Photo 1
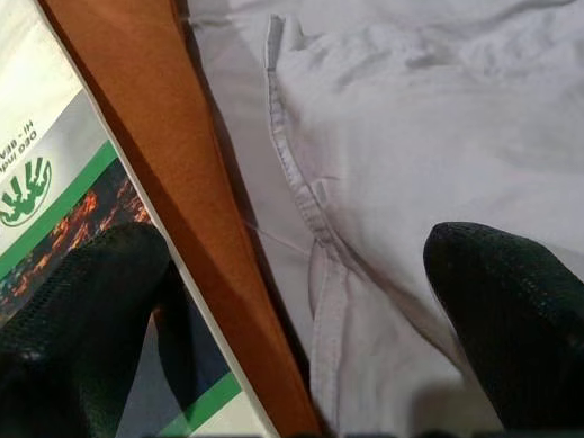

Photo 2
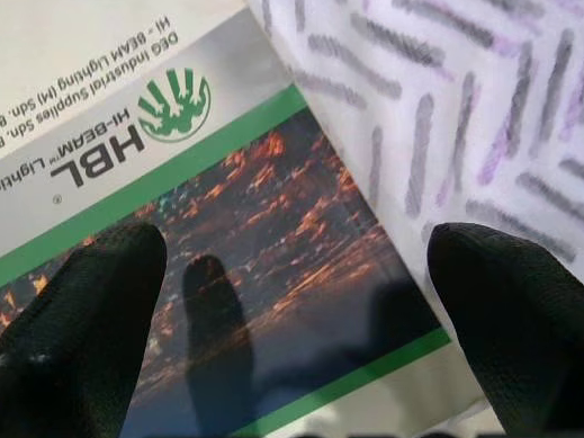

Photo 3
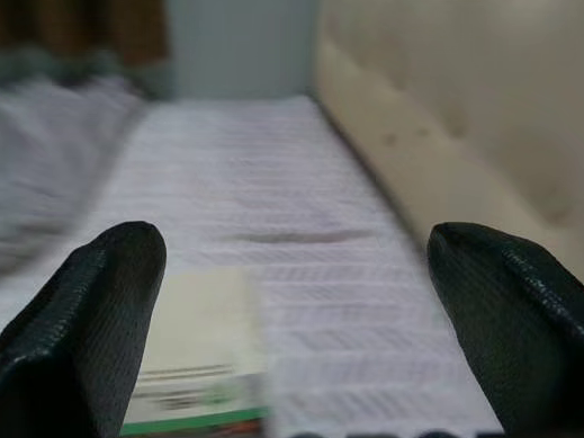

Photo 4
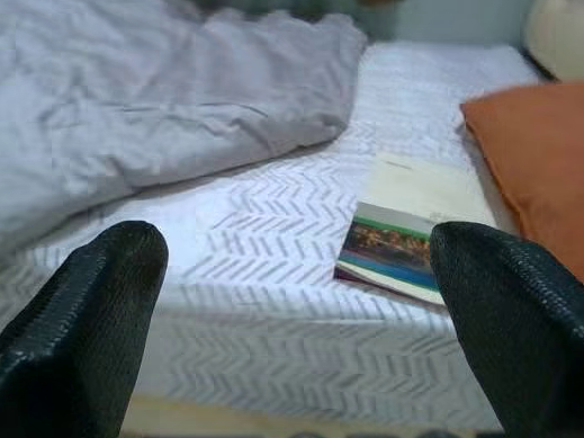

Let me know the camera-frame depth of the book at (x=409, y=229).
0.563m

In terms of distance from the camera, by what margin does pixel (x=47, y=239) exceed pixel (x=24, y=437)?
0.449m

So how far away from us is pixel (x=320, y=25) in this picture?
1.144m

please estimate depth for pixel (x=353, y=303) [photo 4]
0.487m

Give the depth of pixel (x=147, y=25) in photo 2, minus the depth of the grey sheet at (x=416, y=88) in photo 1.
-0.040m

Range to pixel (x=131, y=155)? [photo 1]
0.141m

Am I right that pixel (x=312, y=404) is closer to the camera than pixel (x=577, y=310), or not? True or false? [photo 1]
false

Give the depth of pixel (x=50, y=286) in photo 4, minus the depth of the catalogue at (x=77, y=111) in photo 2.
-0.065m

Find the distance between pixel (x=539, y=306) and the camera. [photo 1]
0.070m

